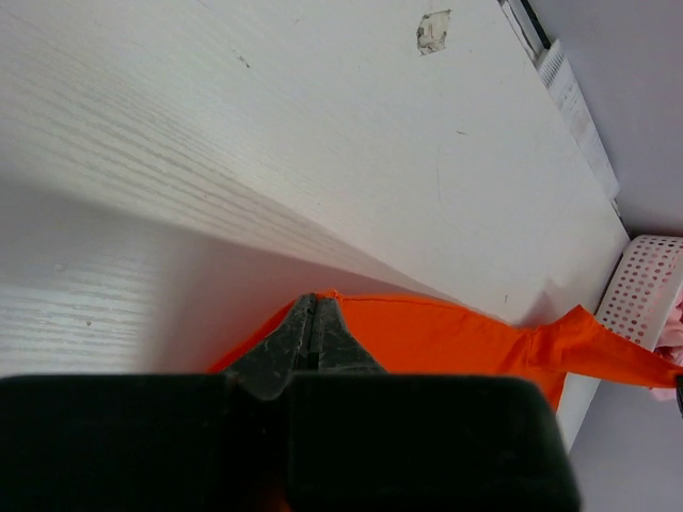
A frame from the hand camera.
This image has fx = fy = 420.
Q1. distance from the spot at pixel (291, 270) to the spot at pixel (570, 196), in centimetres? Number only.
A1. 36.0

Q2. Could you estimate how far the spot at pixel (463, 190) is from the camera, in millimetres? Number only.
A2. 309

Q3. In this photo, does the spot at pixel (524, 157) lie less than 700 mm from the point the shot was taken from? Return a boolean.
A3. True

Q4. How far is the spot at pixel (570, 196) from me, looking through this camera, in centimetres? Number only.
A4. 44.5

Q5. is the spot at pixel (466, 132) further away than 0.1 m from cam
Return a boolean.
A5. True

